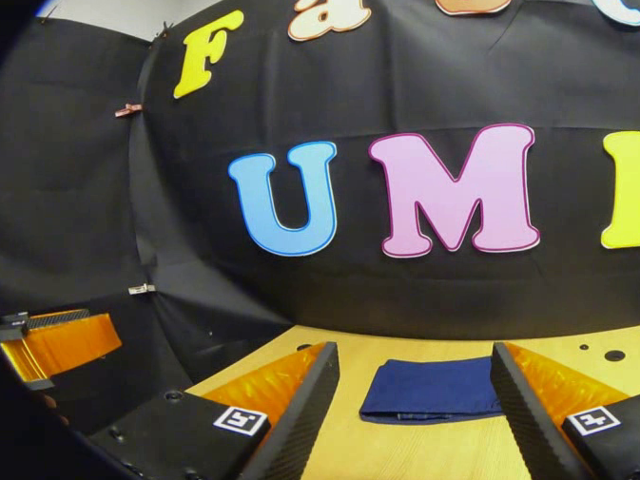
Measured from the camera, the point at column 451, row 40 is 51.6 cm away.
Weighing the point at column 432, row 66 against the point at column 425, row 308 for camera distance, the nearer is the point at column 432, row 66.
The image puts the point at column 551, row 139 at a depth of 47.4 cm.
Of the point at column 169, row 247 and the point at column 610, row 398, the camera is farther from the point at column 169, row 247.
